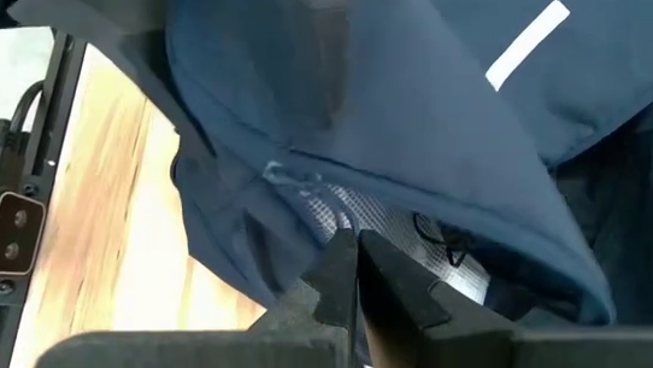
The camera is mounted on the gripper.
I want to know how far pixel x=271, y=210 is from the camera. (Unit: cm) Tell me briefly. Answer: It's about 13.8 cm away.
Does pixel x=472, y=218 or pixel x=107, y=134 sit farther from the camera? Tell me briefly. Answer: Pixel x=107, y=134 lies farther out.
Estimate depth: pixel x=316, y=106. (Unit: cm) Tell me briefly. Answer: Looks like 12.5 cm.
Quick one: depth of pixel x=65, y=249, in cm? Tell me briefly. Answer: Looks like 24.6 cm.
Judging from the image, how far is pixel x=472, y=218 from pixel x=149, y=50, in cm? Tell me briefly. Answer: 12.3 cm
Which is the more distant of pixel x=86, y=260 and pixel x=149, y=50? Tell me briefly. Answer: pixel x=86, y=260
